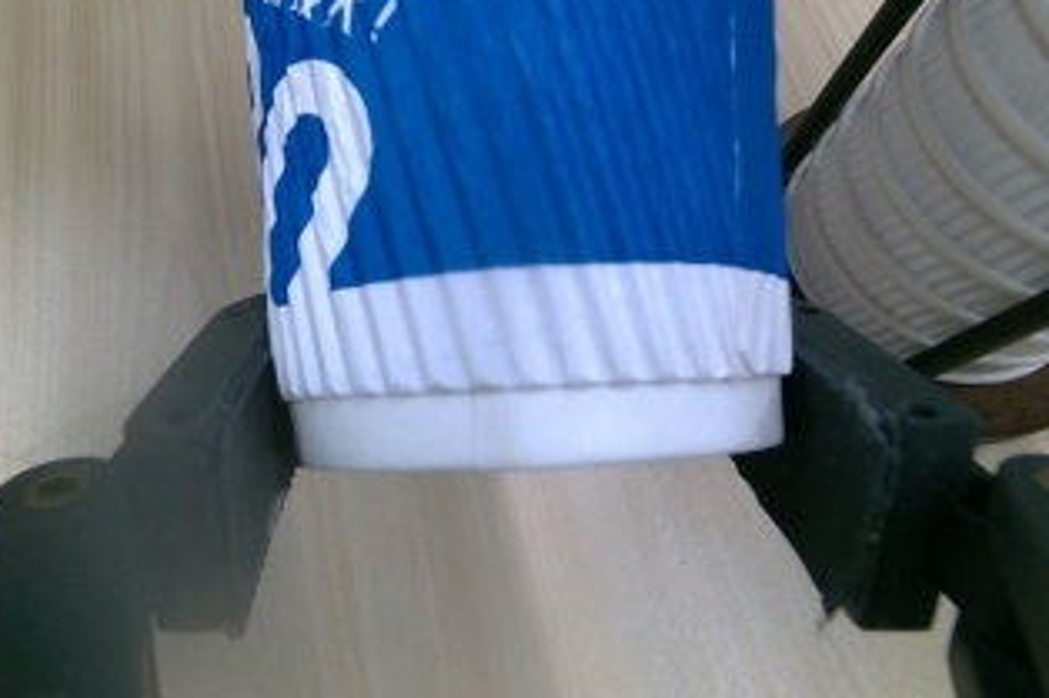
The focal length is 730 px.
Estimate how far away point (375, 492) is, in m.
0.187
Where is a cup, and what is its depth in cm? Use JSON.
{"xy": [512, 68], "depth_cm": 6.4}
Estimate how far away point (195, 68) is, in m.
0.240
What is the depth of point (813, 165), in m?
0.187
